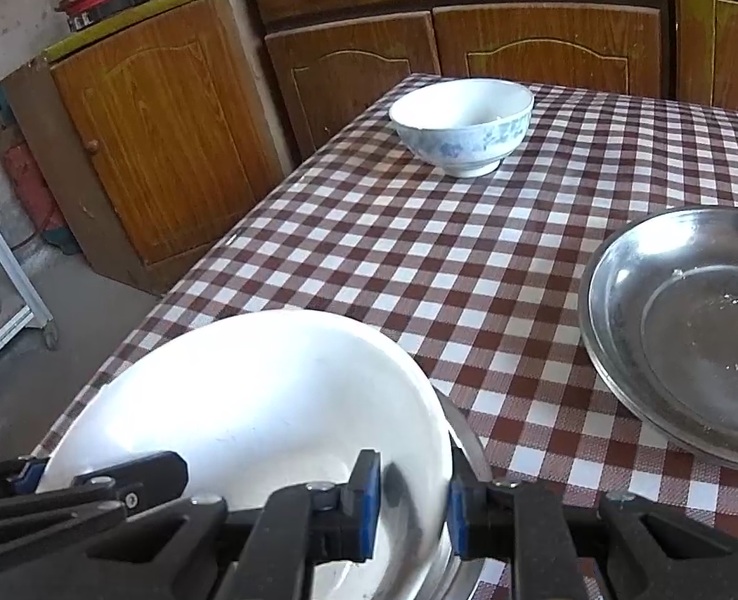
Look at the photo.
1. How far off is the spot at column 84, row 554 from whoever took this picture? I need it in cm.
6.4
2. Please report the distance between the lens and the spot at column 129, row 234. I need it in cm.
112.7
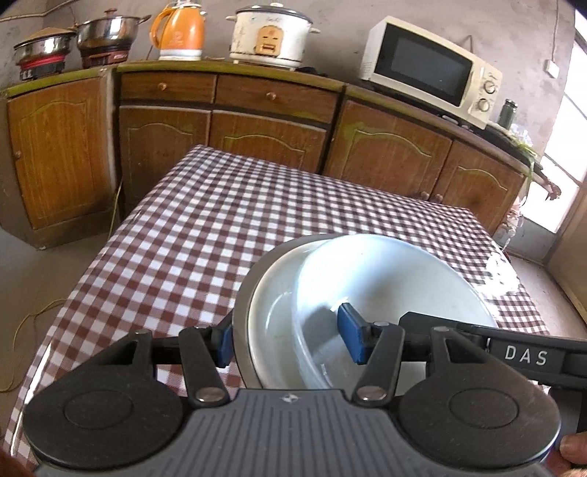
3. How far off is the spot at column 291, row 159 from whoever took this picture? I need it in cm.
83.2
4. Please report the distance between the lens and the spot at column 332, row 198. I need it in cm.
60.3
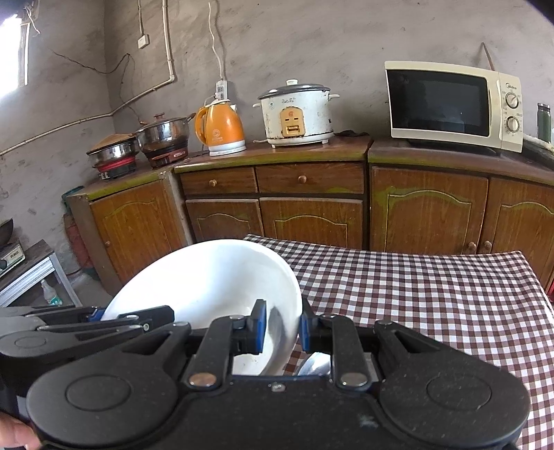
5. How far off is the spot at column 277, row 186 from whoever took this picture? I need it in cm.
85.7
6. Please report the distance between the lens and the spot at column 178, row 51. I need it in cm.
118.4
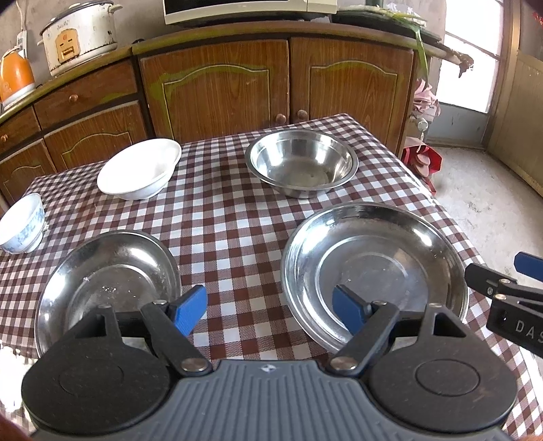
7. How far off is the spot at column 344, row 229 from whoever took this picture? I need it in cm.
30.9
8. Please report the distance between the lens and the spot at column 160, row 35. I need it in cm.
73.5
